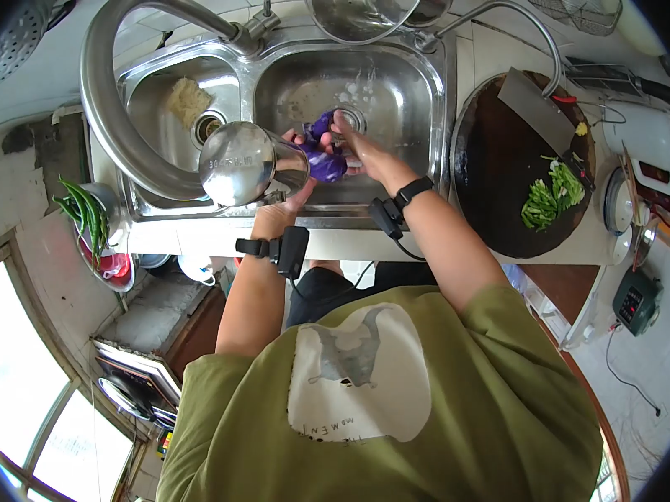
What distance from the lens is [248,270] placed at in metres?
0.341

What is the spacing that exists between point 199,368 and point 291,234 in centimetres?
21.9

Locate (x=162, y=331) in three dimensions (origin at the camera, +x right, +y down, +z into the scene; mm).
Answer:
(-777, 367, 930)

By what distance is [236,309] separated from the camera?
0.327m

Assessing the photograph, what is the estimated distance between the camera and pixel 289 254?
0.333 metres

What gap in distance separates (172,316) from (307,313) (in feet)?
2.875

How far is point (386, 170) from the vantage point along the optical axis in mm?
394

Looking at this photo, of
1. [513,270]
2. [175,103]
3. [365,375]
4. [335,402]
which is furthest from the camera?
[513,270]

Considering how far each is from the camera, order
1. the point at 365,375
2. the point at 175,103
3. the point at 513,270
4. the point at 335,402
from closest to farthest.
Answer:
the point at 335,402
the point at 365,375
the point at 175,103
the point at 513,270

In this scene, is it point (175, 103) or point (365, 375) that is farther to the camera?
point (175, 103)

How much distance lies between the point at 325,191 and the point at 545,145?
0.539 m

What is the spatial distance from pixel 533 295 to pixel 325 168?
71.22 inches

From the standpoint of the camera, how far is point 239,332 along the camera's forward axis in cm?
31.4

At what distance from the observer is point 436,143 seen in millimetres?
421

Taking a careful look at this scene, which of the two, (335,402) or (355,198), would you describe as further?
(355,198)

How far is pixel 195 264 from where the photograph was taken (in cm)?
107.6

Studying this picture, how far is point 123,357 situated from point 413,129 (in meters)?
1.299

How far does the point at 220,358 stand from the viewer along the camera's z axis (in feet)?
0.934

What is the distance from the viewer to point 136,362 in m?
0.729

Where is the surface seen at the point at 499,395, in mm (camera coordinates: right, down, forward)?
(128, 111, 145)

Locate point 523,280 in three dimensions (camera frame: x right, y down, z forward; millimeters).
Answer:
(1011, 159, 1102)

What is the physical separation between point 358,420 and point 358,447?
24 mm
